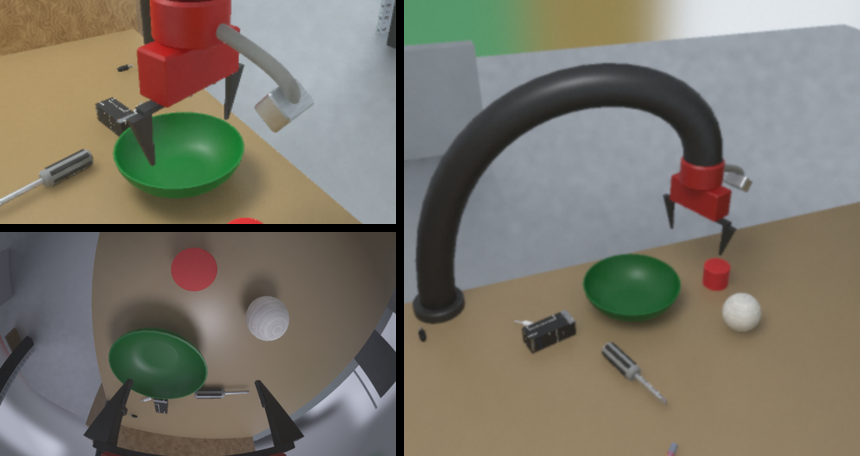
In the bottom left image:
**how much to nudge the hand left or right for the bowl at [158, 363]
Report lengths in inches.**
3.0 inches left.

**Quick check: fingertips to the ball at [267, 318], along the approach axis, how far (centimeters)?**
Approx. 7.5 centimeters.

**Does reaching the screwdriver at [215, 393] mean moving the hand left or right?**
Right.

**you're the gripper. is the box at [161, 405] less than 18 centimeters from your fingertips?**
No.

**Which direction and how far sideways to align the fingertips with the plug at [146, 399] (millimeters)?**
143 millimeters left.

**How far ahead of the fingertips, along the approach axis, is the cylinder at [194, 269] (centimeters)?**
Approx. 8.7 centimeters.

